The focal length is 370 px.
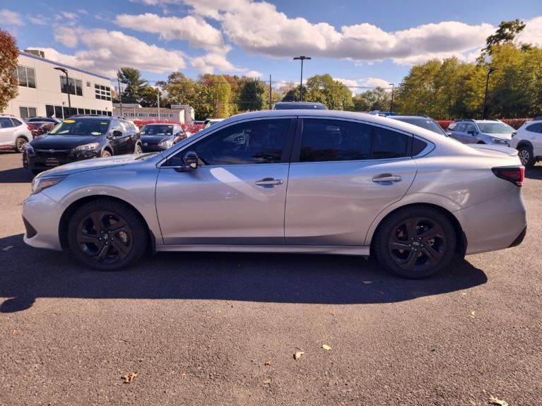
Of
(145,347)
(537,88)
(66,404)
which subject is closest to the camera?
(66,404)

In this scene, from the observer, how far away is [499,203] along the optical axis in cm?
365

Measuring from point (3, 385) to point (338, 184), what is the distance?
2955 mm

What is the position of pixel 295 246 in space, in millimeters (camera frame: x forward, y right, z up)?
(3775, 246, -442)

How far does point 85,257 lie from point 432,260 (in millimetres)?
3596

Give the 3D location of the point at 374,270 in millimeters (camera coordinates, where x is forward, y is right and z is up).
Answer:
(4027, 1136, -734)

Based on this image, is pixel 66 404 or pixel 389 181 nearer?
pixel 66 404

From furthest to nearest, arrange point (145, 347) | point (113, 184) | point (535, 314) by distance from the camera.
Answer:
point (113, 184), point (535, 314), point (145, 347)

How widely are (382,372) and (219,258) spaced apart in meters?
2.33

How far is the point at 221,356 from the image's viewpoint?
255 cm

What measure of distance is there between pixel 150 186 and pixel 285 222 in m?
1.40

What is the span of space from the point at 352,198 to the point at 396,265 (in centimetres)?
85

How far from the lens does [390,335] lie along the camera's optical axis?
2826 millimetres

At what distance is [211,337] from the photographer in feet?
9.09

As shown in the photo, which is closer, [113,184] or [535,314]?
[535,314]

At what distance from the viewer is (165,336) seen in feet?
9.09

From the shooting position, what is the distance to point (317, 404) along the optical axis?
2.13 m

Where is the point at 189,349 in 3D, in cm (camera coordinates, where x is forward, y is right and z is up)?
(261, -58, -104)

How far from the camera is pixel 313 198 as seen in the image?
3.62m

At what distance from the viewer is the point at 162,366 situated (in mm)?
2438

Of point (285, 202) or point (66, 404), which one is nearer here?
point (66, 404)

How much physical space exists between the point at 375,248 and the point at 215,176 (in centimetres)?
179

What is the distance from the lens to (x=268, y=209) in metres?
3.65
